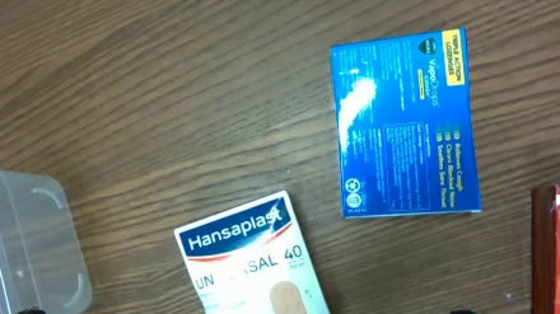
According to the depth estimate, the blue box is 25.4cm from the camera.
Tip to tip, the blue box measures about 11.0cm.
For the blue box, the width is 7.8cm.
